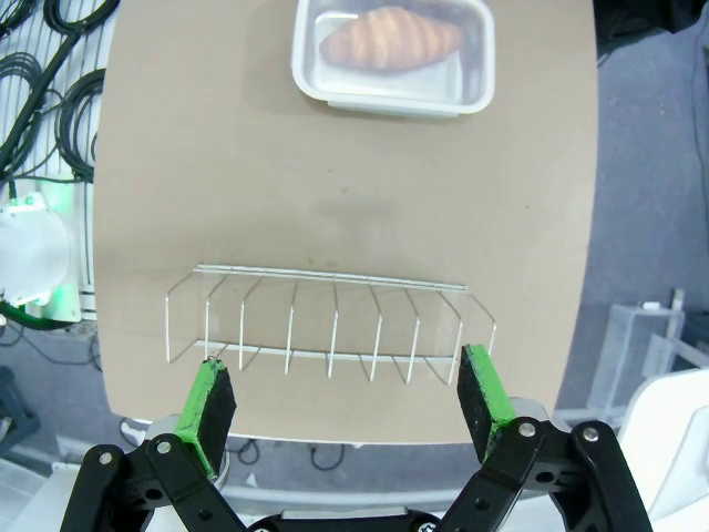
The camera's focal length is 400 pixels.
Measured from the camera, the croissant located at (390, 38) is 34.0 cm away.
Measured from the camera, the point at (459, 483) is 153.8 cm away.
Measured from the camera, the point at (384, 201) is 42.0 cm away.
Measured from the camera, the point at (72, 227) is 54.5 cm away.
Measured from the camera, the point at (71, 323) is 57.1 cm away.
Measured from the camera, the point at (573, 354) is 143.1 cm away.
